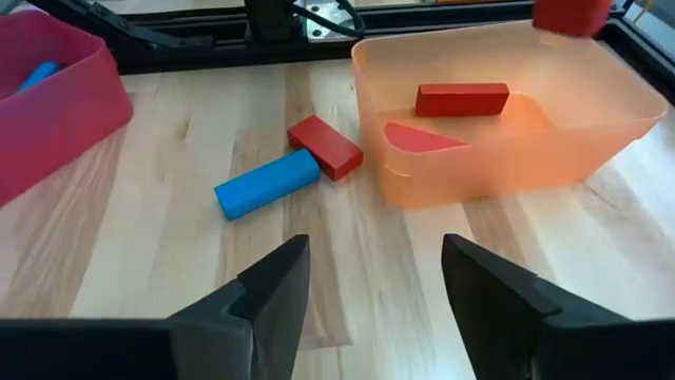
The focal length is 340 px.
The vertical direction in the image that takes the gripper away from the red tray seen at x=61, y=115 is down.
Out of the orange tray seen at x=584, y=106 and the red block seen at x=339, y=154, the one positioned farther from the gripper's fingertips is the orange tray.
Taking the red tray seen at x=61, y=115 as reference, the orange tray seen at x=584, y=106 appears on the right side in the photo.
